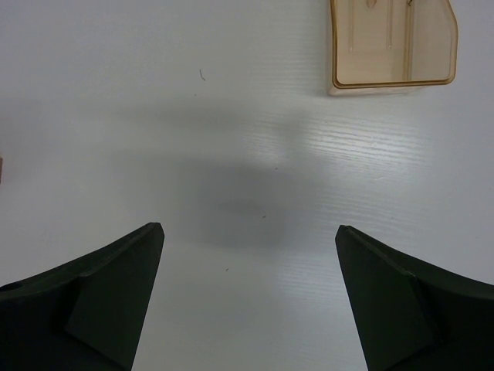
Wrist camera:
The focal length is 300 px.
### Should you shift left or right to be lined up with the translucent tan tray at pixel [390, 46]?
right

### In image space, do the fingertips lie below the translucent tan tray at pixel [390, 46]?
yes

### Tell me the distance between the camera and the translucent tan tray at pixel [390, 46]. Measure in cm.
about 26 cm

